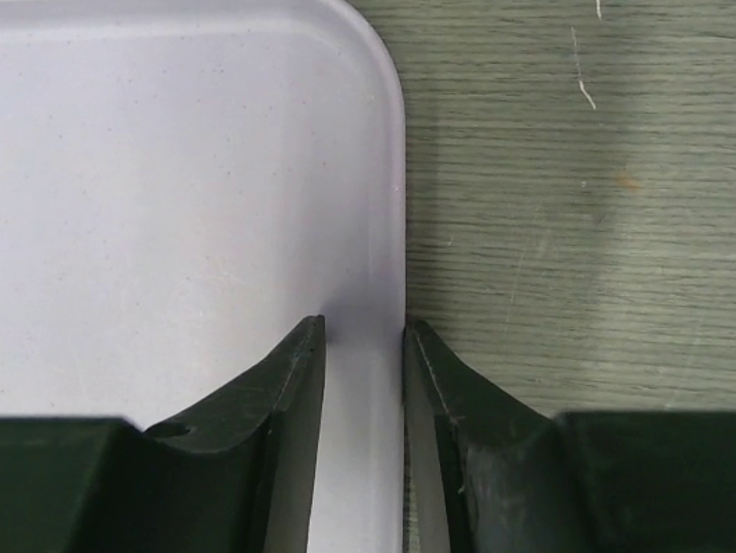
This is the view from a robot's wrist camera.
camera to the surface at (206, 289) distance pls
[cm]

15.5 centimetres, roughly.

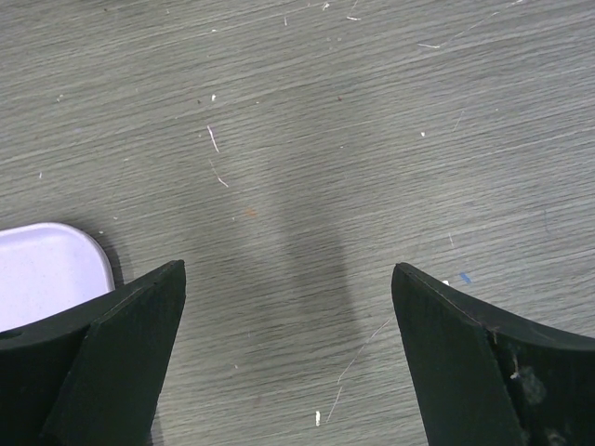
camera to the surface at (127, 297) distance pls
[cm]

10.2 centimetres, roughly.

